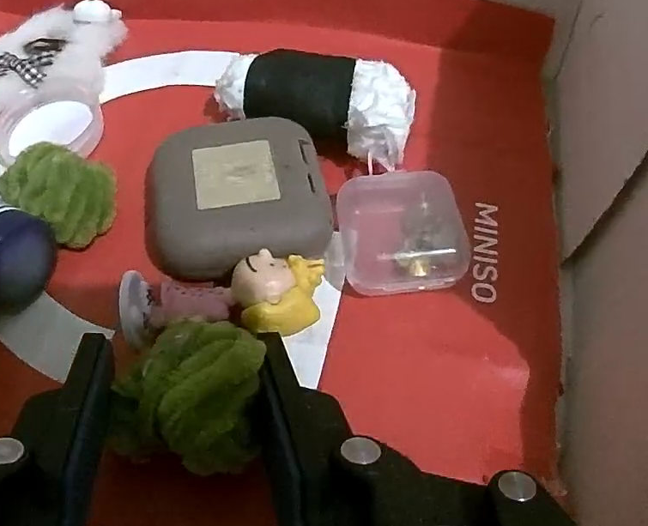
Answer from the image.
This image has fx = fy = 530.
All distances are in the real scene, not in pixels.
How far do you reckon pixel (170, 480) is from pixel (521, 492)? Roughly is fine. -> 77 mm
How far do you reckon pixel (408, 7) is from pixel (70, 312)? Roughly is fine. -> 157 mm
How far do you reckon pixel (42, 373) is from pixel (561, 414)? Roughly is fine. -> 136 mm
